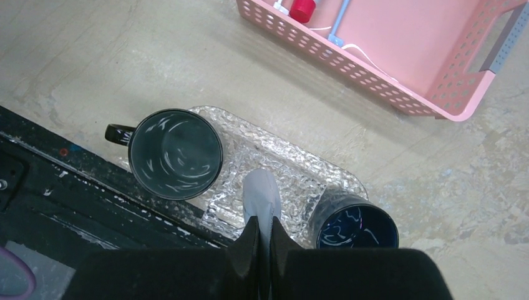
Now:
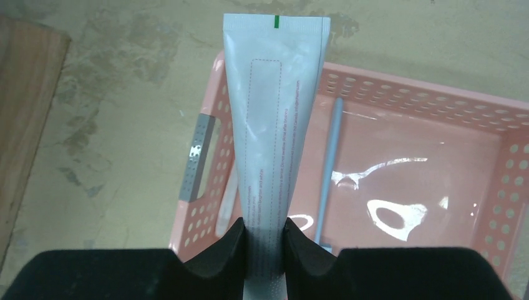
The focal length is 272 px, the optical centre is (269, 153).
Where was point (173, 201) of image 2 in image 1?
out of view
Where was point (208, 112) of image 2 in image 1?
out of view
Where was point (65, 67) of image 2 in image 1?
out of view
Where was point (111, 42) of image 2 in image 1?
out of view
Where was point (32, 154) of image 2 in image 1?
out of view
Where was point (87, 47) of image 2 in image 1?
out of view
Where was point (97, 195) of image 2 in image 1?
out of view
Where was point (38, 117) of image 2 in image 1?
out of view
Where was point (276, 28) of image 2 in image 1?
out of view
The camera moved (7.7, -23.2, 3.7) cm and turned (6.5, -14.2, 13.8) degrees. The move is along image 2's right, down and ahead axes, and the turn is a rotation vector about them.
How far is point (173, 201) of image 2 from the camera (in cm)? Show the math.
Match in image 1: out of view, so can't triangulate
Depth by eye ~ 33.3 cm
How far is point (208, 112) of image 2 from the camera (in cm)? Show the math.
Match in image 1: out of view, so can't triangulate
Depth by eye ~ 23.8 cm
